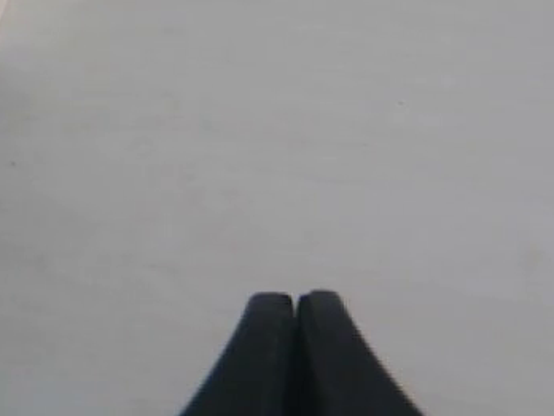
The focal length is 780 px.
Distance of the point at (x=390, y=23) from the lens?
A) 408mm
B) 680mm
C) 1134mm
A
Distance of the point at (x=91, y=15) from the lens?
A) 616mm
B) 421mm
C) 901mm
B
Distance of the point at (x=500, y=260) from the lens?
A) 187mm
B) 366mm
B
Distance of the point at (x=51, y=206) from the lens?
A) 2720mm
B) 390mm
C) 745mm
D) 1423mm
B
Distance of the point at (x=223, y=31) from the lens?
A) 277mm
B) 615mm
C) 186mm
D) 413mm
D
